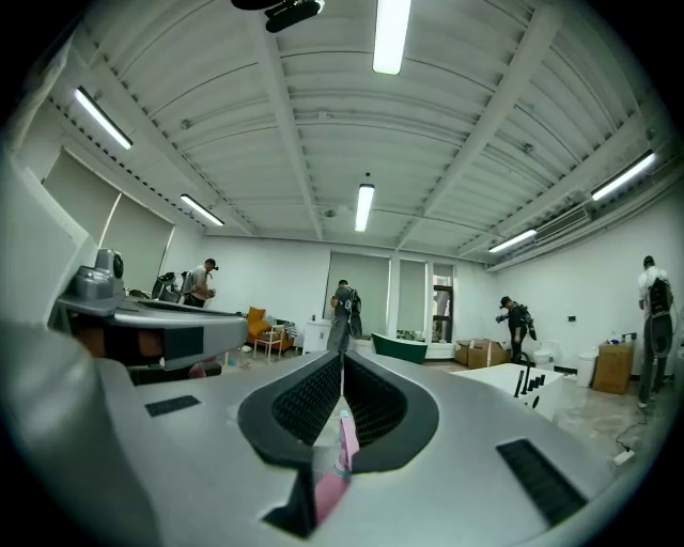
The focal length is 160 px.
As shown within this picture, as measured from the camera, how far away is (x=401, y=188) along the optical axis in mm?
2106

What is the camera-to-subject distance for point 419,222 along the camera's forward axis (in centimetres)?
256.6

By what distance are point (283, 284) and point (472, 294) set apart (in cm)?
497.7

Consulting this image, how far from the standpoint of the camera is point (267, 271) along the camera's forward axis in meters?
3.836

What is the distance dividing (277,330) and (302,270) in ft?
5.189

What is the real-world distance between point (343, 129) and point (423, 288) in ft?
12.402

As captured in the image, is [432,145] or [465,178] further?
[465,178]

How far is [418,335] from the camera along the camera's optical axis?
363.7cm

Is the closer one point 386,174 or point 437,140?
point 437,140

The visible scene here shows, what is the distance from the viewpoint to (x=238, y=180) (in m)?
2.123

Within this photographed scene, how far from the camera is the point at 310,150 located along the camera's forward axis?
1.626 metres

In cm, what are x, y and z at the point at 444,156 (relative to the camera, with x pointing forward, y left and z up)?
(143.8, -116.8, 134.5)

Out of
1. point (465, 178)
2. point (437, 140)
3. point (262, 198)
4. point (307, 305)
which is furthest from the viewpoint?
point (307, 305)

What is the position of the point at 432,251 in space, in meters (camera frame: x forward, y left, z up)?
(3.675, -2.215, 0.528)

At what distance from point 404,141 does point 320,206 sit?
4.905ft

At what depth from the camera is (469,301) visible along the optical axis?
362.0cm

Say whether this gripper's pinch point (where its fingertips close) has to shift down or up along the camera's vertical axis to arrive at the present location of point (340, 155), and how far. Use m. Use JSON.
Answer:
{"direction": "up", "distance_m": 1.467}

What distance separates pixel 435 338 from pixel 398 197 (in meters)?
3.569

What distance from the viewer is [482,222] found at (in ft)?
7.898

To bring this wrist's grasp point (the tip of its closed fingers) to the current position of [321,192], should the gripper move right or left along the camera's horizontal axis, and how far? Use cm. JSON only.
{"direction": "left", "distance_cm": 33.8}

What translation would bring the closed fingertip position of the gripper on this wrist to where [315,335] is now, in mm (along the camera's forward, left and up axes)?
(2884, 517, -1176)

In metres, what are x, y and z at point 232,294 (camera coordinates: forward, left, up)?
(3.679, 2.852, -0.555)

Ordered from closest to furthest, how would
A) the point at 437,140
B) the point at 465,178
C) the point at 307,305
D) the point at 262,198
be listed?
the point at 437,140 < the point at 465,178 < the point at 262,198 < the point at 307,305

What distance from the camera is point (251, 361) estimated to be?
227.6 centimetres

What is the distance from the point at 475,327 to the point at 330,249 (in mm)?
4367

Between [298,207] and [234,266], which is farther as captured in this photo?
[234,266]

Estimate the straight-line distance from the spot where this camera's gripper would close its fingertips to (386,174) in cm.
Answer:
232.1
